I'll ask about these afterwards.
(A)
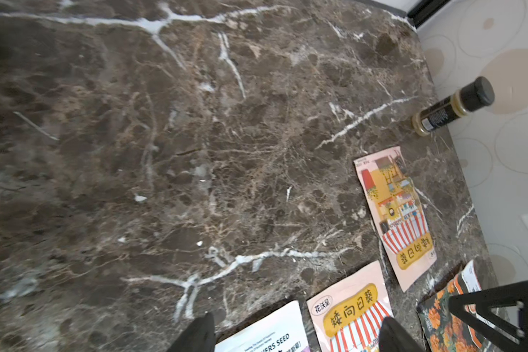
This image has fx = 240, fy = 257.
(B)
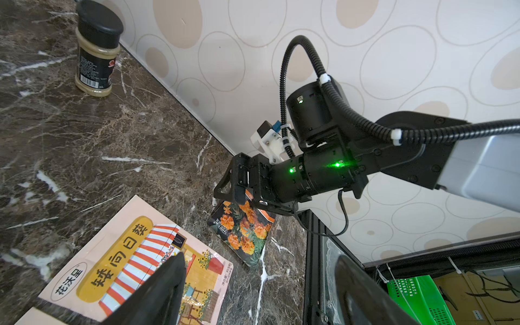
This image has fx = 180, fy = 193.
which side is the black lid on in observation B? left
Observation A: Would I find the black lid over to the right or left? right
